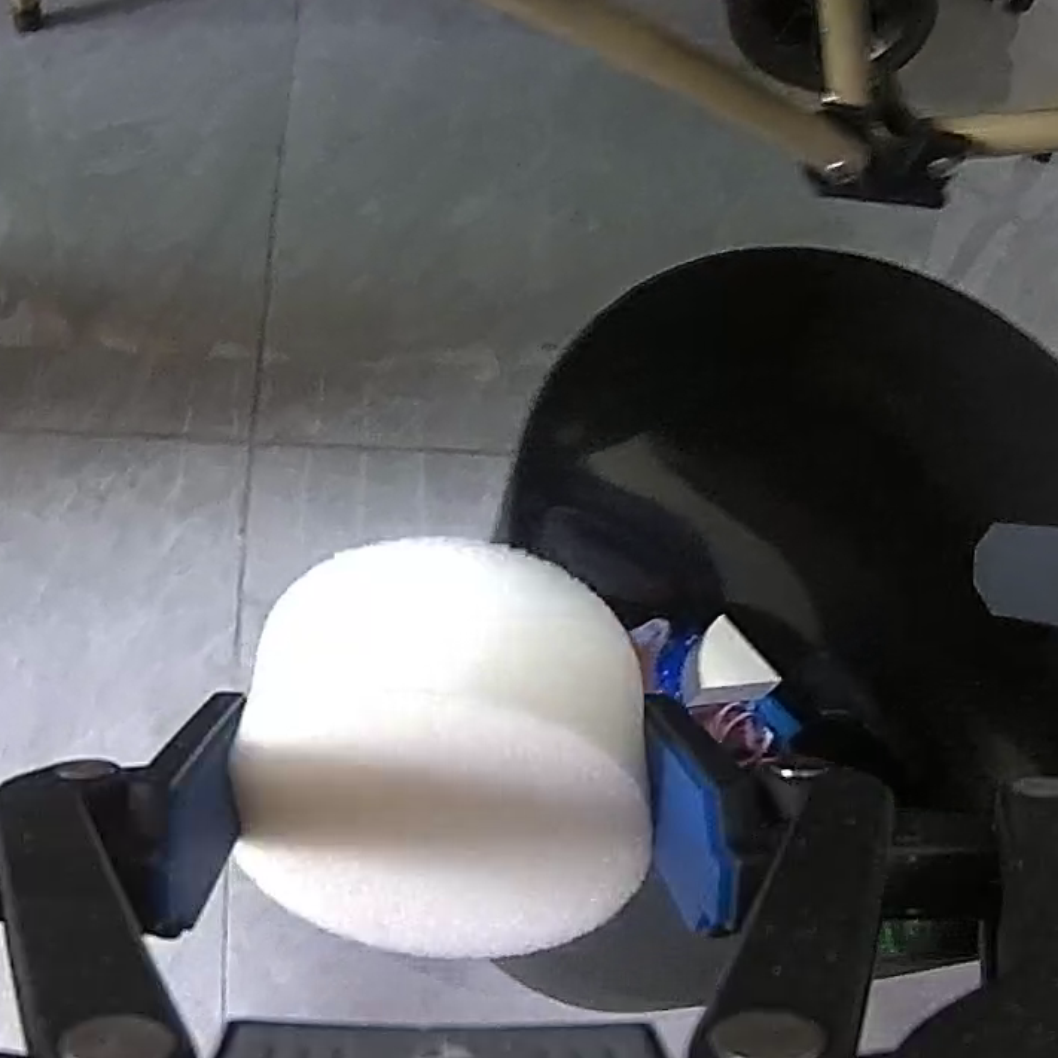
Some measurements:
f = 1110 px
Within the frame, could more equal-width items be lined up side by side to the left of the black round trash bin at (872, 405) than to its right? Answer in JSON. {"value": "yes"}
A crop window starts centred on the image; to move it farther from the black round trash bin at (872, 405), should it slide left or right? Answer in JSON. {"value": "left"}
